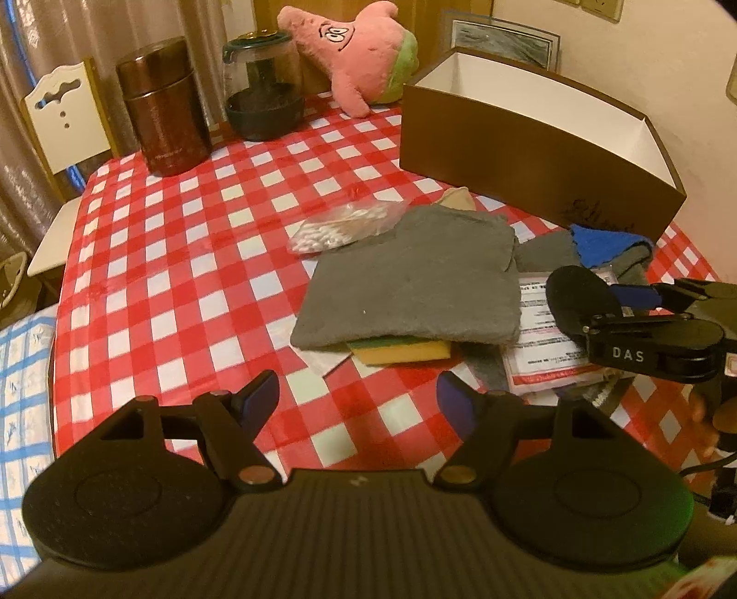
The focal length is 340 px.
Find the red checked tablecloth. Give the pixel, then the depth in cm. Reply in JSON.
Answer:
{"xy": [184, 258], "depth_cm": 31.4}

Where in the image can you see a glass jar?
(263,86)

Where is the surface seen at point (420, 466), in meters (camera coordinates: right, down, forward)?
(0.042, 0.116, 0.210)

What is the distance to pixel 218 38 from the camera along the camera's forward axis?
0.921m

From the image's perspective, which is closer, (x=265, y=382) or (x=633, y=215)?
(x=265, y=382)

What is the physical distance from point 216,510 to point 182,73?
0.482 meters

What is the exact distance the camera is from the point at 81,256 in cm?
31.1

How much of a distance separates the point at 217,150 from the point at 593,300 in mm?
488

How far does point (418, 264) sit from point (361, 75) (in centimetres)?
36.3

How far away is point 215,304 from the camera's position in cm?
28.3

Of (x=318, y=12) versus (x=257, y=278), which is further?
(x=318, y=12)

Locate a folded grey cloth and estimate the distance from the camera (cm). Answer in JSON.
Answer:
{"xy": [414, 286], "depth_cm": 22.2}

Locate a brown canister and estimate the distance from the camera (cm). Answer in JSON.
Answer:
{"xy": [161, 105], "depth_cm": 34.5}

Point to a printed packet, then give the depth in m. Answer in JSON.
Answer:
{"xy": [543, 355], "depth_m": 0.218}

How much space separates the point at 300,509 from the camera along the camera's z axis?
0.167ft

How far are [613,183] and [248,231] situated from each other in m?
0.371

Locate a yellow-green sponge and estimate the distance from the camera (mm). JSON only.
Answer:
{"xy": [400, 352], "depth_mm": 225}

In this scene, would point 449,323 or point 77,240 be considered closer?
point 449,323

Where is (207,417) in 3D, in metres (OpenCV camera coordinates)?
(-0.041, 0.033, 0.082)

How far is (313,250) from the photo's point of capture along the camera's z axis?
300mm

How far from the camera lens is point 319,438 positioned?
0.221m

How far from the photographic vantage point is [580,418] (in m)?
0.075

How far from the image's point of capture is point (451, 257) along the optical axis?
0.782 feet
